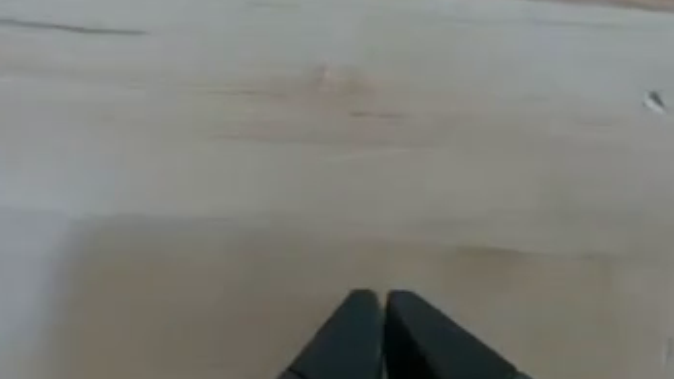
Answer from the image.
In this image, the depth of the spot at pixel (624, 350) is roughly 11.1 centimetres.
In this image, the depth of the spot at pixel (101, 323) is roughly 10.8 centimetres.
In this image, the depth of the spot at pixel (537, 197) is roughly 11.0 centimetres.
